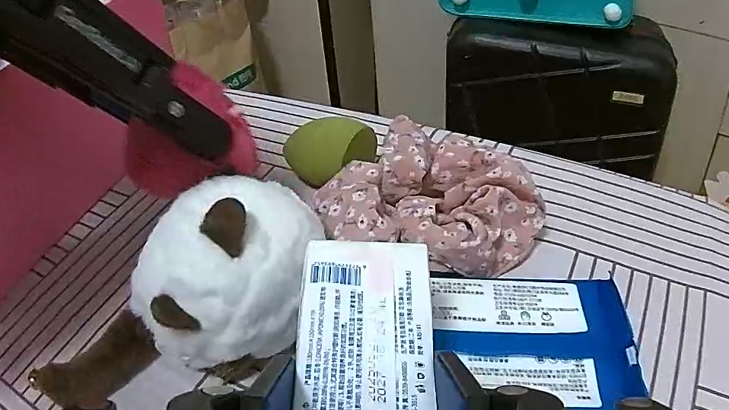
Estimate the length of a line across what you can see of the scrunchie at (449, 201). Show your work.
True span ~ 9.8 cm
Edges: (346, 169), (541, 232)
Apparent span = sqrt((541 - 346)**2 + (232 - 169)**2) = 205 px
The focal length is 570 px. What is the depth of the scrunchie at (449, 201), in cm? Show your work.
Distance = focal length * true span / apparent span = 570 * 9.8 / 205 = 27.2 cm
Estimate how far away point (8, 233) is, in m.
0.263
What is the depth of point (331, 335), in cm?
14.9
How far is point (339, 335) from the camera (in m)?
0.150
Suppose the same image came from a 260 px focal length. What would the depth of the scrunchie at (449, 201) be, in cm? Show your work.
Distance = focal length * true span / apparent span = 260 * 9.8 / 205 = 12.4 cm
